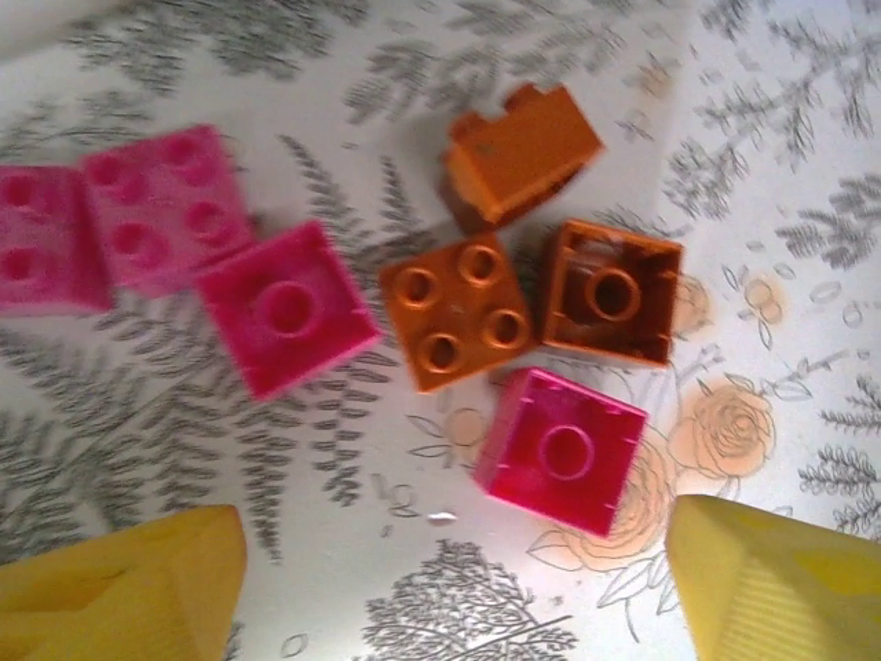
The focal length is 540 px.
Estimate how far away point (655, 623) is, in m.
0.146
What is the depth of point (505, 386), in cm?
14.5
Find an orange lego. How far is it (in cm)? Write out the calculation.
Pixel: (454, 299)
Edges: (397, 333), (518, 288)
Apparent size = √((518 − 397)² + (333 − 288)²) = 129 px
Actual size ≈ 3.1 cm
Depth = focal length × actual size ÷ apparent size = 540 × 3.1 ÷ 129 = 13.0 cm
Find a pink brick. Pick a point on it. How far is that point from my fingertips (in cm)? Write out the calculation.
Where the fingertips would meet: at (455, 527), depth ≈ 9.4 cm
Pink brick: at (285, 306), depth ≈ 12.2 cm
Forward = object depth − fingertip depth = 12.2 − 9.4 = 2.8 cm
Right of the fingertips ≈ -3.8 cm
Down from the fingertips ≈ -4.0 cm
Distance = √(forward² + right² + down²) = √(2.8² + (-3.8)² + (-4.0)²) = 6.2 cm
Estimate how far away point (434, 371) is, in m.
0.121
